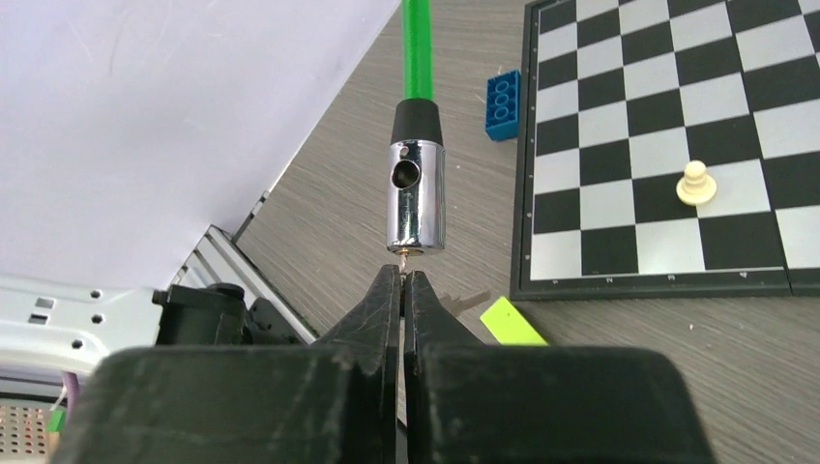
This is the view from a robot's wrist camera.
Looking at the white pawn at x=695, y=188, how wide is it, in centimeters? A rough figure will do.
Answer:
Maybe 2 cm.
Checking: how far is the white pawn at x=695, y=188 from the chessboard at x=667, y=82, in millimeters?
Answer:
I get 102 mm.
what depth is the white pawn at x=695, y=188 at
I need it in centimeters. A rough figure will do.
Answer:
About 26 cm from the camera.
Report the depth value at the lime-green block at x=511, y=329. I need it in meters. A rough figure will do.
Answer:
Maybe 0.29 m.
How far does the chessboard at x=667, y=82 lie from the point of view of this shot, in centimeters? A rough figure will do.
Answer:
Depth: 31 cm.
